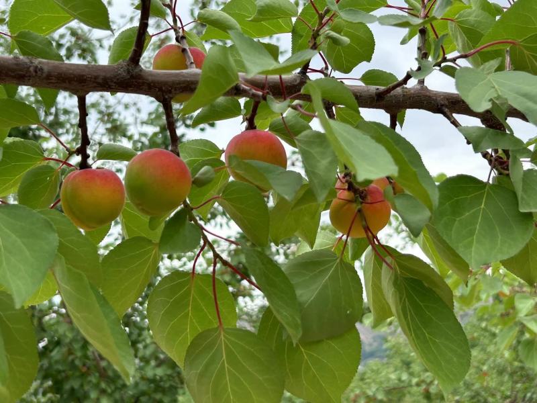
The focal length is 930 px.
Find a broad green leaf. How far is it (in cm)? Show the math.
Position in the image: (429, 328)
Endpoints: (384, 264), (462, 379)
Span in pixels = sqrt((462 - 384)**2 + (379 - 264)**2) = 139 px
Real span ~ 8.9 cm
Distance from the camera = focal length * real span / span in pixels = 930 * 8.9 / 139 = 59.5 cm
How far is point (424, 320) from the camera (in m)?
0.604
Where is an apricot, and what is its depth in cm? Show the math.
Position in the image: (157, 181)
Endpoints: (135, 205), (178, 157)
Span in pixels = sqrt((178 - 135)**2 + (205 - 157)**2) = 64 px
Real span ~ 4.1 cm
Distance from the camera = focal length * real span / span in pixels = 930 * 4.1 / 64 = 59.6 cm
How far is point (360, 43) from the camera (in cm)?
73.2
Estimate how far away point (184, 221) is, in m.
0.588
